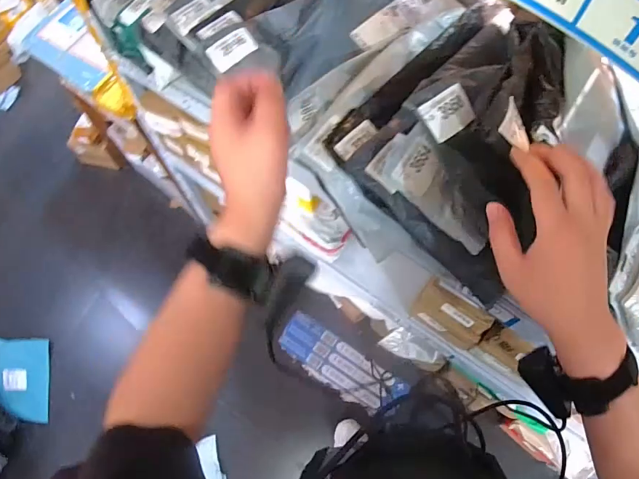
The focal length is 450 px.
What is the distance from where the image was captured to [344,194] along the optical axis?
1.669ft

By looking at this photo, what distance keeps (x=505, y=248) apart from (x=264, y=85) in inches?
9.33

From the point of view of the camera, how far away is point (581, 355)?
0.286 meters

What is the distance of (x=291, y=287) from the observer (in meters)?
0.395

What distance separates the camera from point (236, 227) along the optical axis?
35.1 centimetres

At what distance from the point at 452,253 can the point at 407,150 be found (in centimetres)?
12.9

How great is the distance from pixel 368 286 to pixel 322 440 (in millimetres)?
661

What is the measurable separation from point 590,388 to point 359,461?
0.268 meters

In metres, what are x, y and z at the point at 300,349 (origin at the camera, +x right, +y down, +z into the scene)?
(-0.064, 0.348, 1.404)

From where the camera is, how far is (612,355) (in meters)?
0.275

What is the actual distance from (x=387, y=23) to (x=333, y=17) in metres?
0.071

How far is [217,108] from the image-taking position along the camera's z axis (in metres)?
0.360

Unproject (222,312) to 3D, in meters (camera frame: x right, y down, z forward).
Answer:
(-0.078, 0.055, 0.346)

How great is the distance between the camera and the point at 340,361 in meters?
1.377

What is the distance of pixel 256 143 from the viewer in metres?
0.347

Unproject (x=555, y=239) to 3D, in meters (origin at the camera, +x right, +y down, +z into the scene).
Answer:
(0.168, -0.004, 0.290)

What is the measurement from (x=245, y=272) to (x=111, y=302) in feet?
4.648

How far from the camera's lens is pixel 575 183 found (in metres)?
0.287
